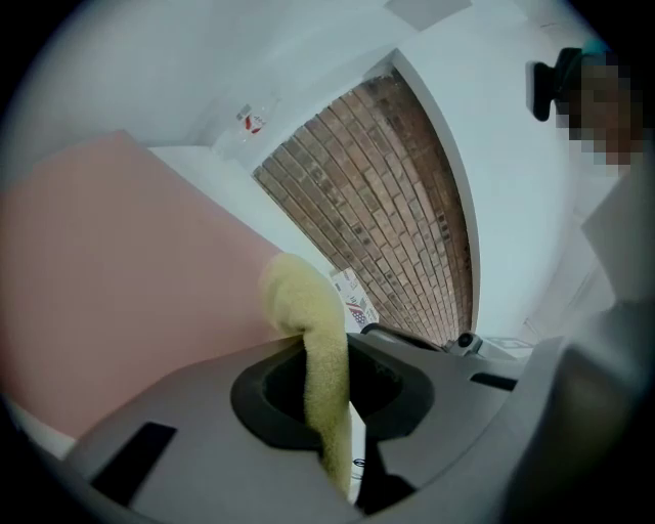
(1) the depth at the cloth near 304,308?
Solution: 87mm
(2) Which one is more in the foreground, the spot at 369,249 or the spot at 278,211?
Solution: the spot at 278,211
(3) Report the depth value at the spot at 276,223.
Solution: 405mm
